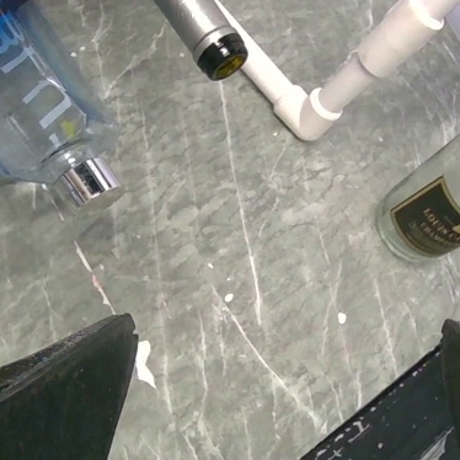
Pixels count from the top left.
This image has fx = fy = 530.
Q: Is the black-and-gold label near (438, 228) farther from the camera or closer to it than the silver cap near (86, 183)?
A: Farther.
Q: Using the black-and-gold label as the anchor, say whether the blue bottle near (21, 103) is right or left of it in the image.
A: Left.
Q: On the screen, to get to the black-and-gold label, which vertical direction does the blue bottle need to take?
A: Down.
Q: I need the black-and-gold label at the silver cap near (86, 183). Do I move it left or right in the picture?
A: Left.
